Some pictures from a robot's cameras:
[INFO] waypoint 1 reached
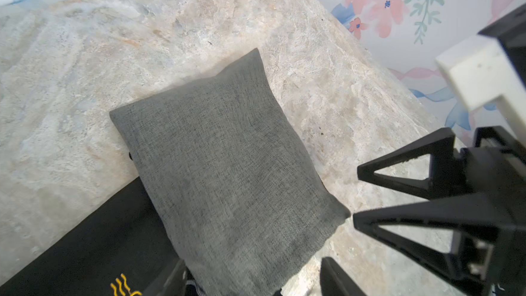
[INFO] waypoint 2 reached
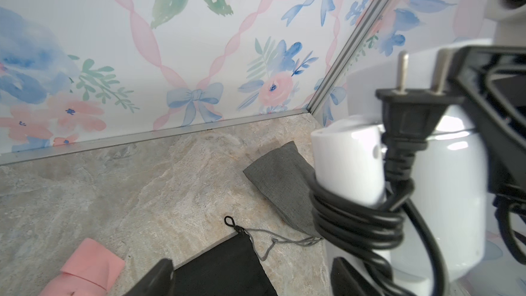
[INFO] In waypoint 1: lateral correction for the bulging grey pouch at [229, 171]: left
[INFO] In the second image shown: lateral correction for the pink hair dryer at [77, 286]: left: 20.2cm
